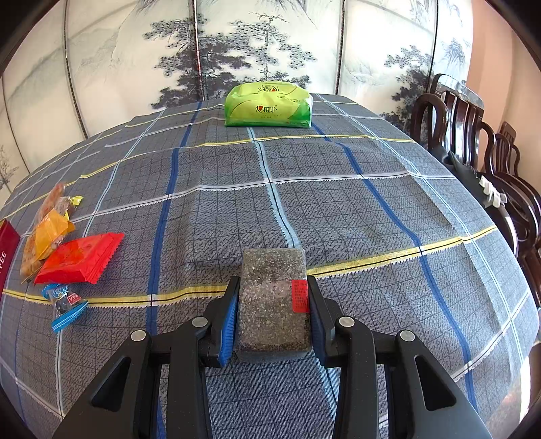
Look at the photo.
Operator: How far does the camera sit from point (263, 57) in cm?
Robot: 50.0 centimetres
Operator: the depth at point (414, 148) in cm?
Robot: 28.1 centimetres
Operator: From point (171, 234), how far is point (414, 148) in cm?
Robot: 38.4 centimetres
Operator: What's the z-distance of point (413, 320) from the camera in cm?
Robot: 10.7 centimetres
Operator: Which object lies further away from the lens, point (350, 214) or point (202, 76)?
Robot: Point (202, 76)
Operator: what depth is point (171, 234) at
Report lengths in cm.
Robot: 15.7 centimetres
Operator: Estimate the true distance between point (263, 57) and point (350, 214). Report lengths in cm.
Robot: 63.6 centimetres
